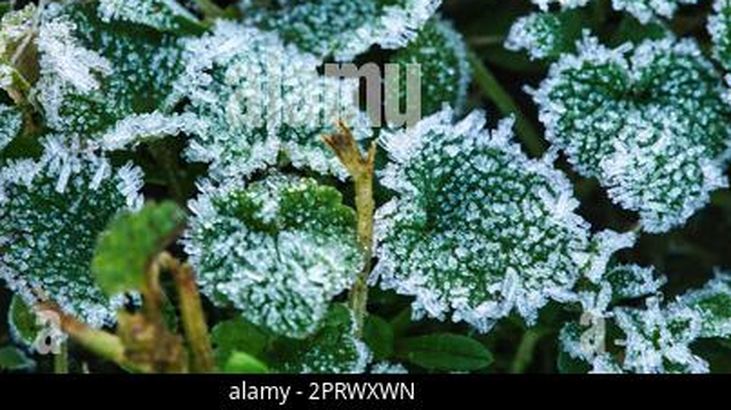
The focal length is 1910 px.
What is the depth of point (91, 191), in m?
0.271
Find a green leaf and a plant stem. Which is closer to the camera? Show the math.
Green leaf: pixel (135, 245), depth ≈ 22.8 cm
Plant stem: pixel (363, 209), depth ≈ 26.2 cm
Depths: 22.8 < 26.2
Closer: green leaf
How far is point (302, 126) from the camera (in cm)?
27.6
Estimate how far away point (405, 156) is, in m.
0.271
